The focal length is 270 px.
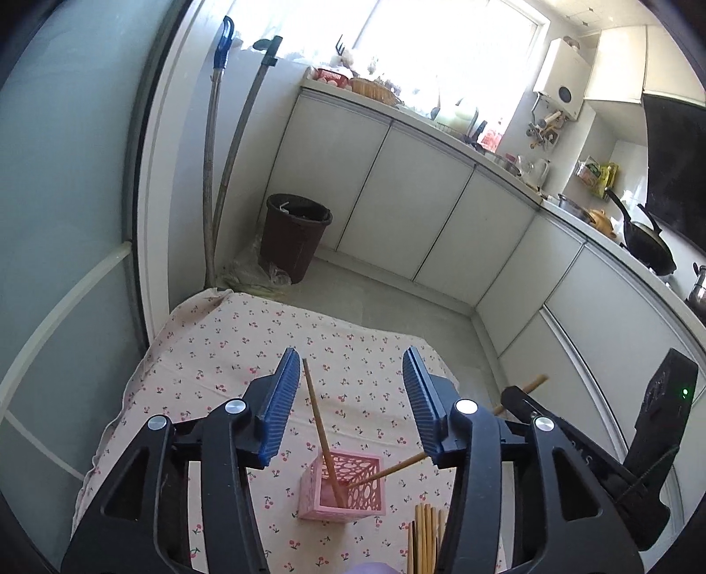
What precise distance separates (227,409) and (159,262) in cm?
36.5

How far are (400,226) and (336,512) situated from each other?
1.12 m

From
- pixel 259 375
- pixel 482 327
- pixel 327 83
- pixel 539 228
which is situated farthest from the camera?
pixel 482 327

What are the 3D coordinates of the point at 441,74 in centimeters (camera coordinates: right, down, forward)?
(55.4, -134.1, 125.0)

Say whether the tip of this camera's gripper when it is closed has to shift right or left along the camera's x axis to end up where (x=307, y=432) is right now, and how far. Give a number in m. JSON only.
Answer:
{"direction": "left", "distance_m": 0.068}

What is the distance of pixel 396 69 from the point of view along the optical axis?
1.27m

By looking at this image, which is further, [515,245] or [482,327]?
[482,327]

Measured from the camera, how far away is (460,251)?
1227mm

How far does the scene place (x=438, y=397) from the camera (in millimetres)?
86

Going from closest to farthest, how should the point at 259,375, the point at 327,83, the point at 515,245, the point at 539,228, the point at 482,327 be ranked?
the point at 259,375 < the point at 327,83 < the point at 539,228 < the point at 515,245 < the point at 482,327

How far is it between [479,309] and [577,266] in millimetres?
642

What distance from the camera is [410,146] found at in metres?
0.99

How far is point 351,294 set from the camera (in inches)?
47.28

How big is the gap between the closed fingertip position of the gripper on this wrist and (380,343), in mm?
463

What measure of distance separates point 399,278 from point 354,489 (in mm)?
1127

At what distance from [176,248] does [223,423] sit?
0.62m

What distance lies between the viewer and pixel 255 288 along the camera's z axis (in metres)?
0.94

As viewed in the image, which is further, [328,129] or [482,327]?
[482,327]

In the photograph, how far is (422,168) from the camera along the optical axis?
1.03 meters

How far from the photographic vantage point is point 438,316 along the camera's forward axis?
1.34m

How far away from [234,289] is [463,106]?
1474mm

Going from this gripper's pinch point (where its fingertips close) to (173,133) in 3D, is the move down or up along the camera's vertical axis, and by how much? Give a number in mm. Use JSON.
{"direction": "up", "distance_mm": 223}

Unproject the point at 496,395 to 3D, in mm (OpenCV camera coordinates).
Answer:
(620, 465, 995)

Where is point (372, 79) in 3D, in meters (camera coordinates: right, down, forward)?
(0.113, -1.247, 1.277)

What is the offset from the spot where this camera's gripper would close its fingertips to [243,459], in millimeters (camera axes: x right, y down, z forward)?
(-32, 16, -67)

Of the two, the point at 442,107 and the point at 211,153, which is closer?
the point at 211,153

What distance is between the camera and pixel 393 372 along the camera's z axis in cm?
52.7
